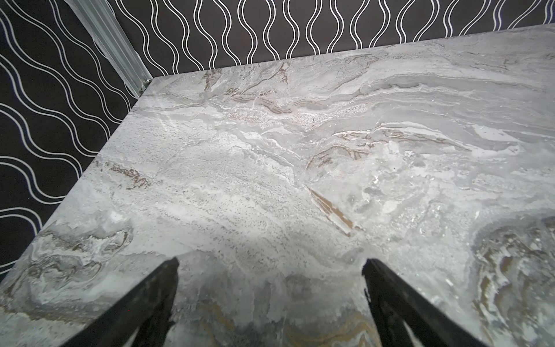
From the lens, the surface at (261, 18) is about 35.6 centimetres away.
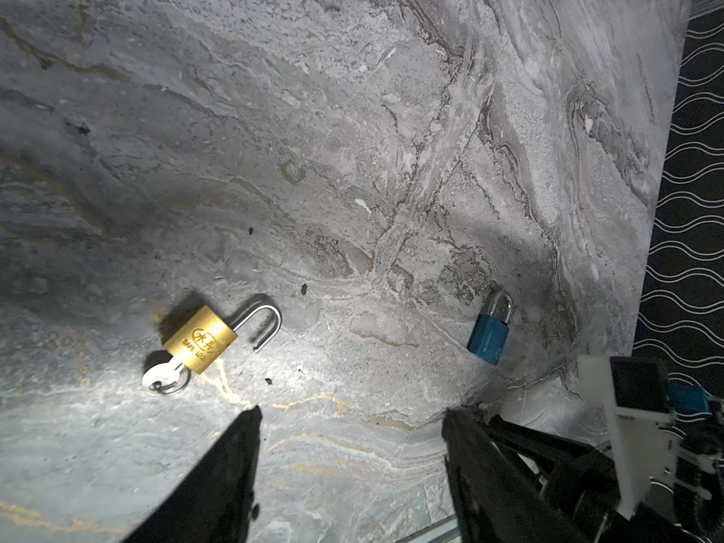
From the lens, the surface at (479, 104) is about 24.6 centimetres away.
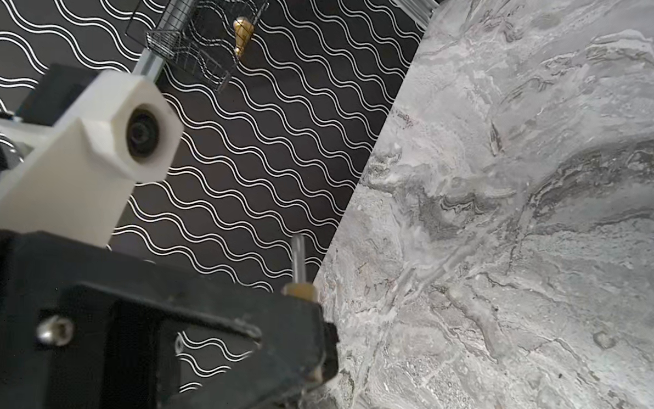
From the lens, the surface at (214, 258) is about 65.7 centimetres away.
